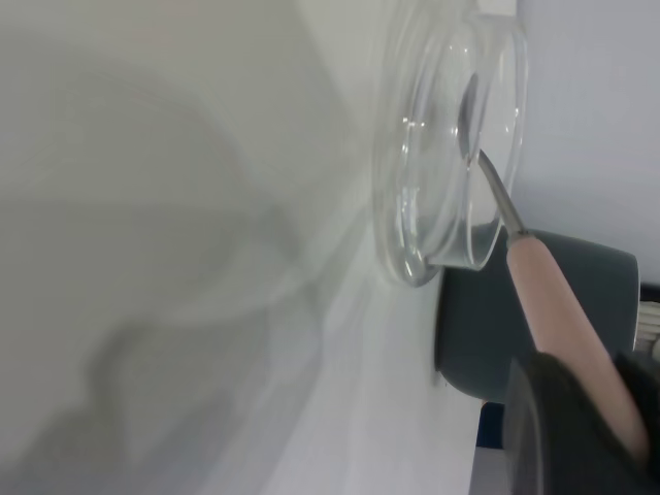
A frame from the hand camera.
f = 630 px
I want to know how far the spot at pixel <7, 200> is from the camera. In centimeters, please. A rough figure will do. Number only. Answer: 7
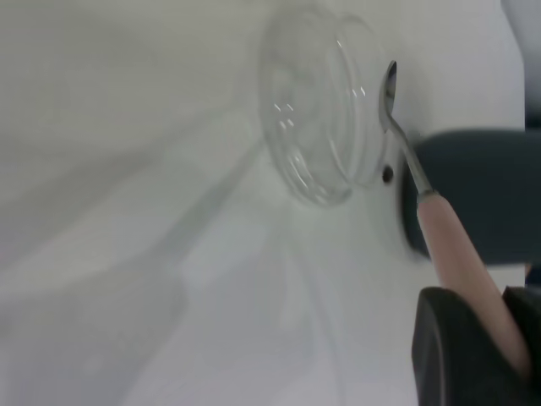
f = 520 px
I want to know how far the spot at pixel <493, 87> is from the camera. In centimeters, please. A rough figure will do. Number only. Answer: 61
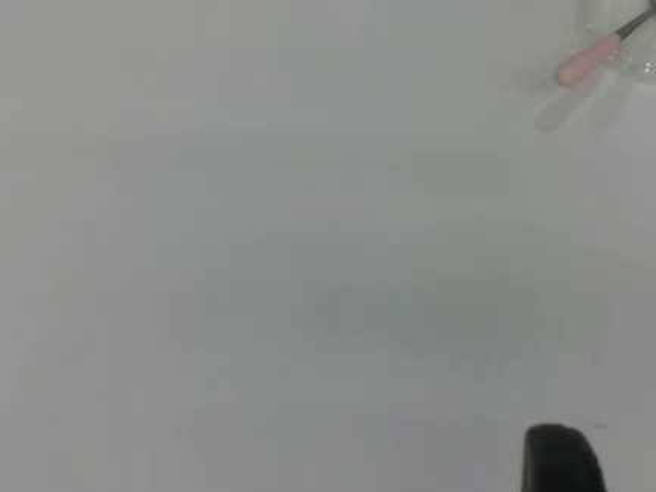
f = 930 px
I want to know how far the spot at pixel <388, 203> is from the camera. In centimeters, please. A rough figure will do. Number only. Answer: 52
